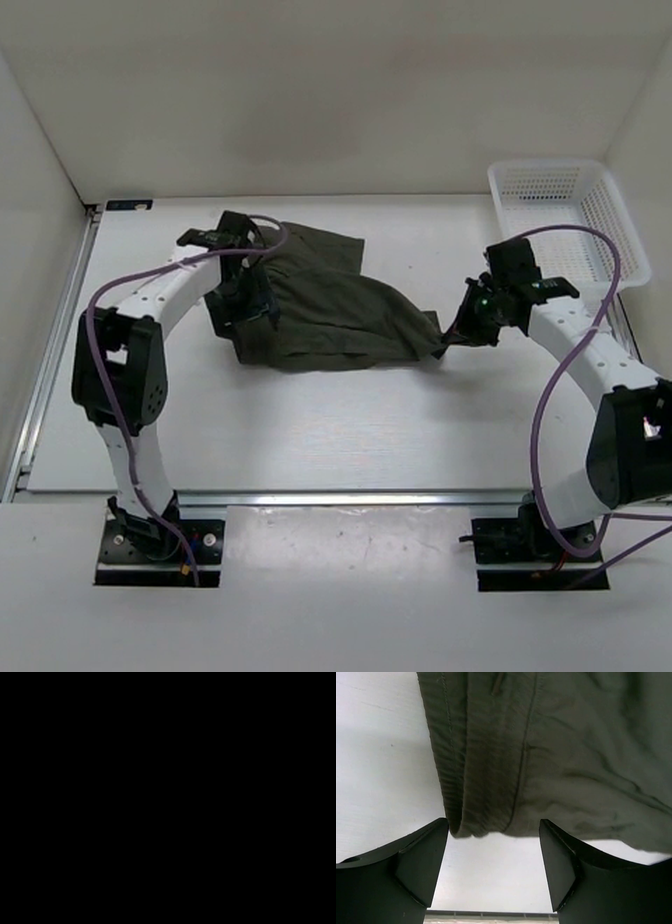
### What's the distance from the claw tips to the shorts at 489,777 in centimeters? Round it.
~6 cm

